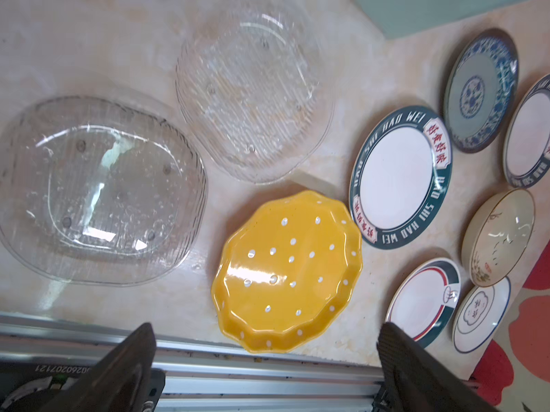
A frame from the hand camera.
For alignment with the lettered plate at 402,168, what lateral step should the arm take, in m?
Answer:
0.196 m to the right
How far does the hand have to reach forward to get level with the lettered plate at 402,168, in m?
Answer:
around 0.251 m
What's the lateral misalignment of the yellow dotted plate at 289,268 relative to the jaws, in m?
Answer:
0.031 m to the right
How much reach is still needed along the approach axis to get level with the yellow dotted plate at 289,268, in m?
Answer:
around 0.161 m
